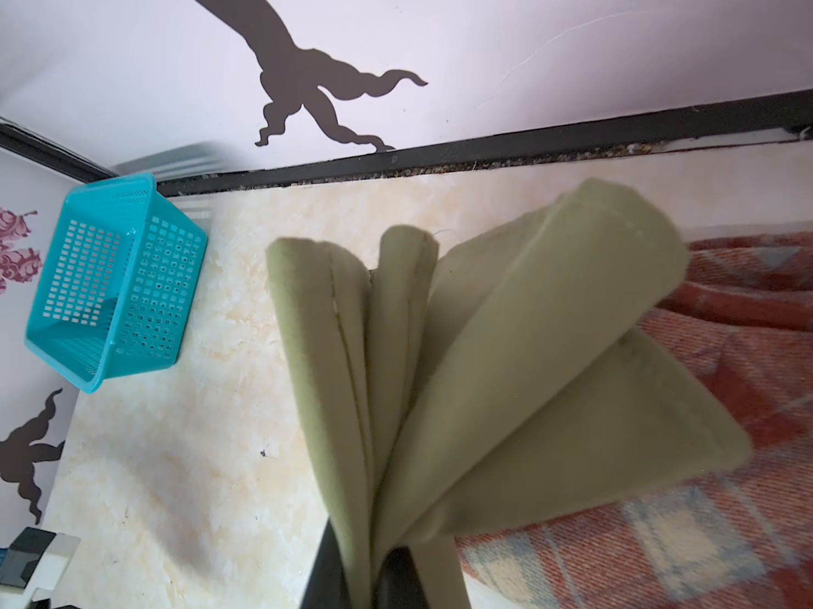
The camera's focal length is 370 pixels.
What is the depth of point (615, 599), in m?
0.187
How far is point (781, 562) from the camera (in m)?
0.166
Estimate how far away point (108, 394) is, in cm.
63.6
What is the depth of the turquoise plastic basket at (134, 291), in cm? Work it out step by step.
Physical span ≈ 25.5 cm
Edge pixels: (89, 391), (145, 173)
Span in pixels = √((145 − 89)² + (391 − 173)²) = 225 px
Depth = focal length × physical span / span in pixels = 370 × 25.5 / 225 = 41.9 cm
